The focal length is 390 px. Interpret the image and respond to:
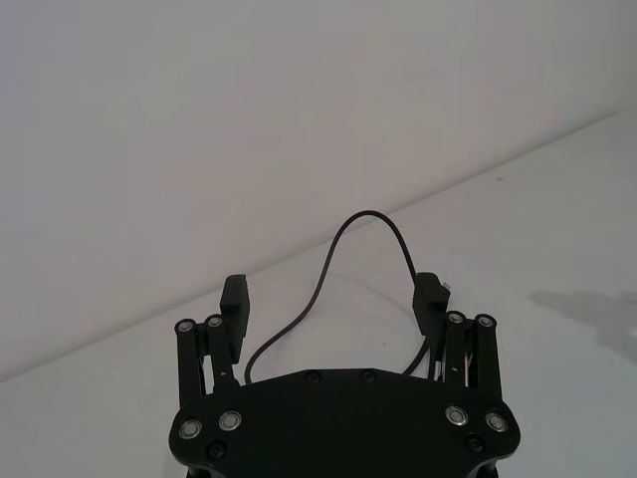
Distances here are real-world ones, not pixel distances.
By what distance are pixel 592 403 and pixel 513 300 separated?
0.120 meters

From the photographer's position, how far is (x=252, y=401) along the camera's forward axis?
0.110 meters

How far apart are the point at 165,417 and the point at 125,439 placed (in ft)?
0.114

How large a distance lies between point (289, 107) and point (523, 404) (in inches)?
14.50

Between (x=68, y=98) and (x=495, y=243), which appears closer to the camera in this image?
(x=68, y=98)

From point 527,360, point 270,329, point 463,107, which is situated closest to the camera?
point 527,360

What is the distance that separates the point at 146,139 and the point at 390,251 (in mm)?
308

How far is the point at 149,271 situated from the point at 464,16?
495 mm

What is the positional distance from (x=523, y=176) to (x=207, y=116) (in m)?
0.467

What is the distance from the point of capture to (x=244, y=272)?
50.2 cm

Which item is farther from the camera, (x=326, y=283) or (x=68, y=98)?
(x=326, y=283)

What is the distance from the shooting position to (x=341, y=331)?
40.9 centimetres

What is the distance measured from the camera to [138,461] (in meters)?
0.314

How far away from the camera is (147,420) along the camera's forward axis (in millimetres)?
349

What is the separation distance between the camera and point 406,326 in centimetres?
39.6

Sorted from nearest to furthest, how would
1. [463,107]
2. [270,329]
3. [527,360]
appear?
[527,360] < [270,329] < [463,107]

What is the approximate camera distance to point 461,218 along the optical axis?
0.523m

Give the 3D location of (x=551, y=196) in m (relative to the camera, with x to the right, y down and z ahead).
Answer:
(0.320, -0.060, 0.530)

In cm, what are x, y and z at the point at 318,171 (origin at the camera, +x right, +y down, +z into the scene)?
(0.2, -9.0, 51.4)

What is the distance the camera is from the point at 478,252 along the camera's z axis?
1.504 feet

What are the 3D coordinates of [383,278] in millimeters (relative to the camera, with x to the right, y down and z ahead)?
(78, 44, 464)

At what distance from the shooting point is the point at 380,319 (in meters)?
0.413

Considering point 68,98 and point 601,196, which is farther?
point 601,196
